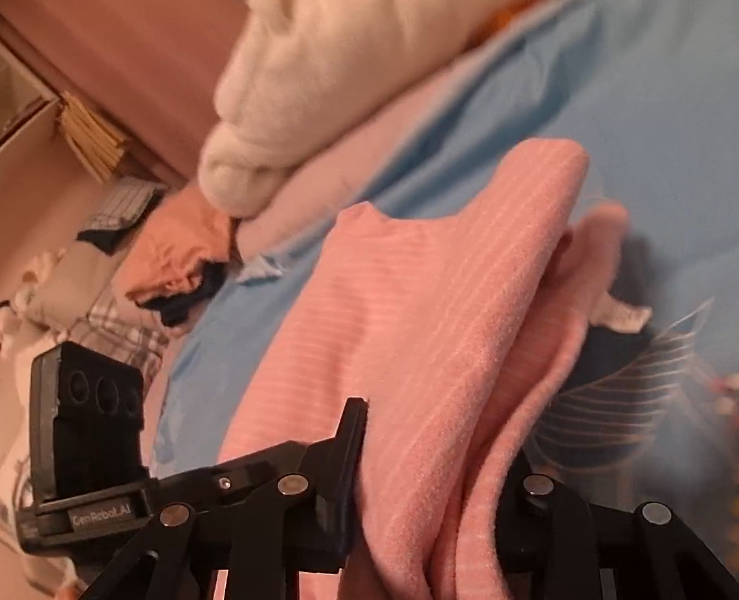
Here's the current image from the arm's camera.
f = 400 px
Question: Are the camera and the small white tag near [625, 313] separated by more than 2 inches? (Y/N)
Answer: Y

Question: i need the depth for the garment near [428, 332]
(Unit: inches)
Answer: 4.1 inches

Question: Find the depth of the spot at [231, 194]. (Unit: inches)
Answer: 21.1 inches

